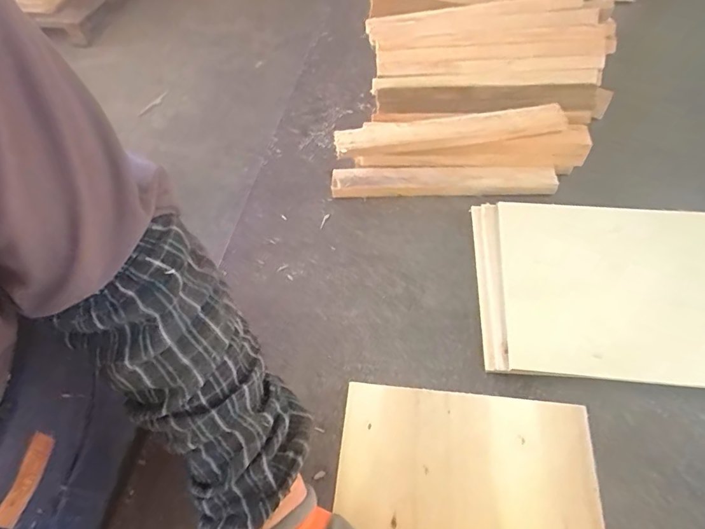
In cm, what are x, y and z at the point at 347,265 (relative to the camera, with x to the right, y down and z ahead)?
(-0.7, 0.1, 58.8)

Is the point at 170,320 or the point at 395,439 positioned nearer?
the point at 170,320

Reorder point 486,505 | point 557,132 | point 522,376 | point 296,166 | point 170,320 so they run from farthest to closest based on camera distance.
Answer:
point 296,166 → point 557,132 → point 522,376 → point 486,505 → point 170,320

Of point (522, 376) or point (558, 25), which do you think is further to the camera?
point (558, 25)

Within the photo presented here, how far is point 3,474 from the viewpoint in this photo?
31.0cm

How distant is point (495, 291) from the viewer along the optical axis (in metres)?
0.543

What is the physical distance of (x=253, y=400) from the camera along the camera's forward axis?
0.344 m

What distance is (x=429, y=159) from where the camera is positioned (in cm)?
63.8

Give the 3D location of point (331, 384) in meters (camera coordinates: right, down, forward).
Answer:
(-0.022, 0.129, 0.504)

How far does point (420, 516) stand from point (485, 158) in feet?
1.453

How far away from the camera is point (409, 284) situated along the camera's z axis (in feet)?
1.852

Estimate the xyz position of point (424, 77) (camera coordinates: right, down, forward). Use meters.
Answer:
(0.103, -0.269, 0.672)

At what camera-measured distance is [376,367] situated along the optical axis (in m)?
0.512

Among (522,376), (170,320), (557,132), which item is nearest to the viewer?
(170,320)

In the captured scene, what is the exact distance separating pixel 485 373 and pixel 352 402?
0.149m

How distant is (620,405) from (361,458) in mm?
271

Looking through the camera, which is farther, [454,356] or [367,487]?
[454,356]

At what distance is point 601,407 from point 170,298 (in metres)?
0.433

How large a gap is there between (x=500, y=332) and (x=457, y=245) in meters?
0.134

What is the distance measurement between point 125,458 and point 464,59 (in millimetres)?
649

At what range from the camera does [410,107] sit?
679 mm

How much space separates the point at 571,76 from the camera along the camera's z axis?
644mm

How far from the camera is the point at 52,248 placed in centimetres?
24.2
